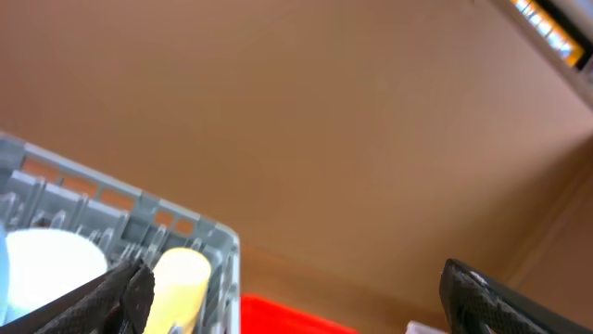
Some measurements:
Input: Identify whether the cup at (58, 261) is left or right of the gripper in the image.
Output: My answer: left.
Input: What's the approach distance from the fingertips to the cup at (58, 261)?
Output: Estimated 0.138 m.
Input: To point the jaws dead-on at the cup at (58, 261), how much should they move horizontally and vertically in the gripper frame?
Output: It's 0.220 m left and 0.127 m down in the gripper's frame.
